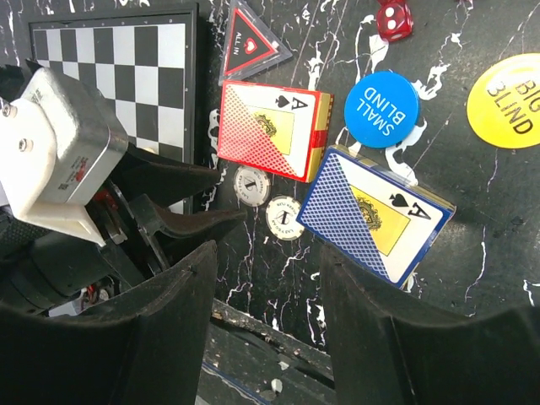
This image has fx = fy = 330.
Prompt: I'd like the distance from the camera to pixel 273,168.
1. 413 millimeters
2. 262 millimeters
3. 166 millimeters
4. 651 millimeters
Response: 2

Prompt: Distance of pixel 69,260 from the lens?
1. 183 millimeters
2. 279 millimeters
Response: 1

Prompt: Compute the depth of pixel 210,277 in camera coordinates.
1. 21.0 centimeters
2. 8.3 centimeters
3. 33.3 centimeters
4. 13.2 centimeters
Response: 4

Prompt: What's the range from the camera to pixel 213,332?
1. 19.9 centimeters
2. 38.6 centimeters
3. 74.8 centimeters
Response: 2

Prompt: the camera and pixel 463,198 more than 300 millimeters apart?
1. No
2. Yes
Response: 1

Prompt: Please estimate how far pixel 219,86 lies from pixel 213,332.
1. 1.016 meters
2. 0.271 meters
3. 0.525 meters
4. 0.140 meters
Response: 2

